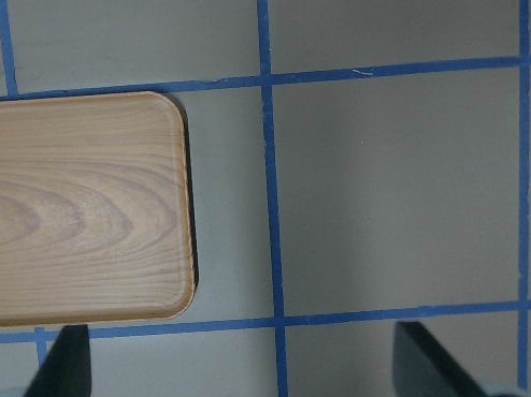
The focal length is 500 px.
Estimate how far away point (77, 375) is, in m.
0.135
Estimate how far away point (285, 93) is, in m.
0.476
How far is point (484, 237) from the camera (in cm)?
48.9
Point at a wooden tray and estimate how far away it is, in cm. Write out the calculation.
Pixel: (28, 211)
Edge pixels: (21, 100), (36, 324)
Size in pixels = √((36 - 21)² + (324 - 100)²) = 225 px
Physical size ≈ 22.6 cm
Distance from the camera = focal length · physical size / size in pixels = 500 · 22.6 / 225 = 50.2 cm
